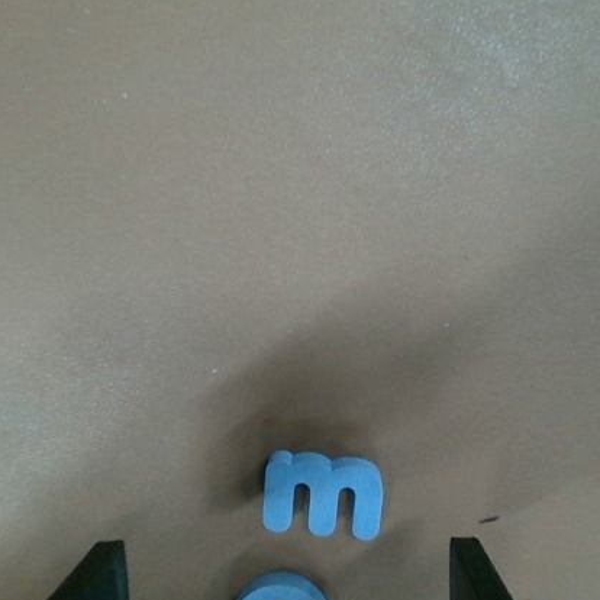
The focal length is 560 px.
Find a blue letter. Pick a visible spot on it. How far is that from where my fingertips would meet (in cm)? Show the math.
Where the fingertips would meet: at (288, 549), depth ≈ 16.4 cm
Blue letter: at (310, 470), depth ≈ 17.1 cm
Ahead = object depth - fingertip depth = 17.1 - 16.4 = 0.7 cm
Right of the fingertips ≈ 0.6 cm
Down from the fingertips ≈ -2.2 cm
Straight-line distance = √(ahead² + right² + down²) = √(0.7² + 0.6² + (-2.2)²) = 2.4 cm
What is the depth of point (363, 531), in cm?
17.4
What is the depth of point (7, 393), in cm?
17.6
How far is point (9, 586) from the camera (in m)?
0.190
